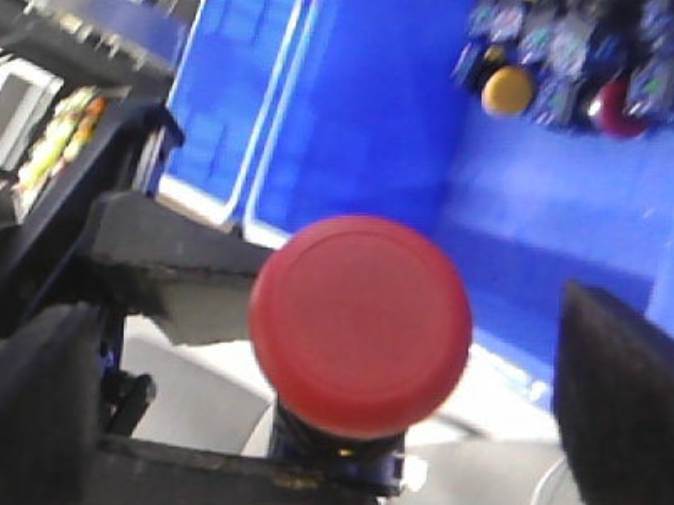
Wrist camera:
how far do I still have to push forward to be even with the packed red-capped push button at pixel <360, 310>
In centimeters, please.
1.4 cm
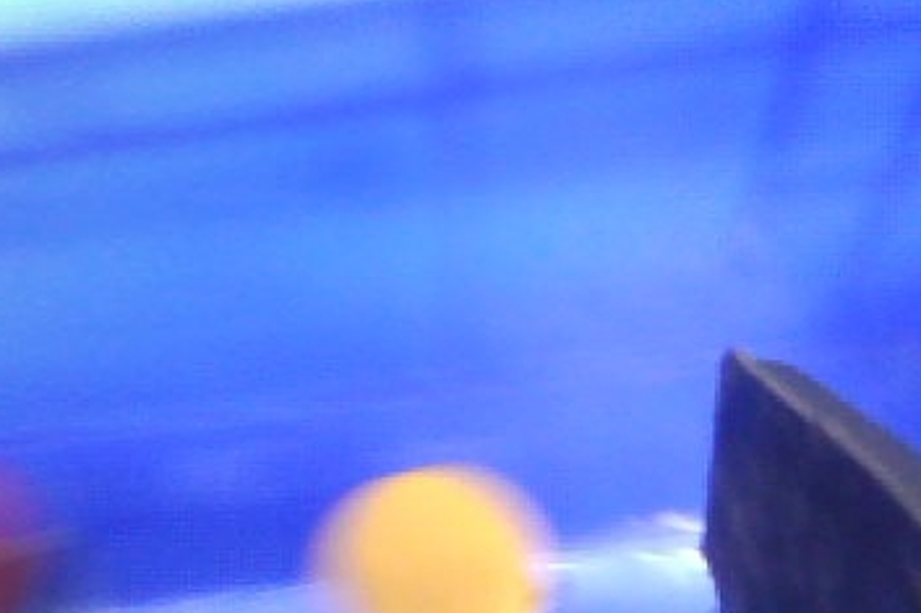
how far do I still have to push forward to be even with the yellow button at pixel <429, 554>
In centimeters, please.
9.6 cm
